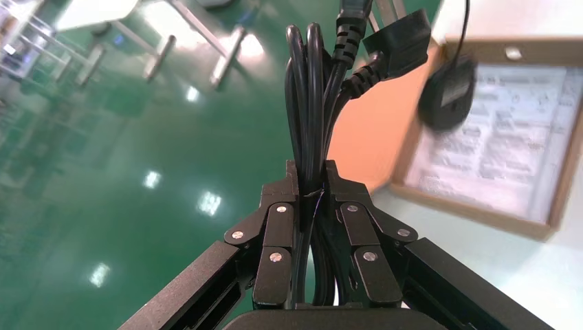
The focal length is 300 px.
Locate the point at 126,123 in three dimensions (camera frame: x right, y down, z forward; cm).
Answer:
(-116.9, -32.1, 210.3)

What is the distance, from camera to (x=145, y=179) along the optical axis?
6.061 feet

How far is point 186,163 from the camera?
174.7 cm

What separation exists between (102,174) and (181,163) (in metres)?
0.69

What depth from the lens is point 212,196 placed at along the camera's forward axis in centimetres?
160.6

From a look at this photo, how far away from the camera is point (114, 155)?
203.6cm

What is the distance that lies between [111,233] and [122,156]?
0.52 meters

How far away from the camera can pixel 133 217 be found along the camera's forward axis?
5.796 feet

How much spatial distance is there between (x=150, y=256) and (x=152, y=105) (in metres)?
1.03

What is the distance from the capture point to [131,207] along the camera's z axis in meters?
1.80

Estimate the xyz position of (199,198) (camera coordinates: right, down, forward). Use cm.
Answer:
(-50.6, 16.2, 163.8)

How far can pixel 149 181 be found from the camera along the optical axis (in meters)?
1.83

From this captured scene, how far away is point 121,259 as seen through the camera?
1.69 m

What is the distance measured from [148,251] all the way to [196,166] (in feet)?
1.75
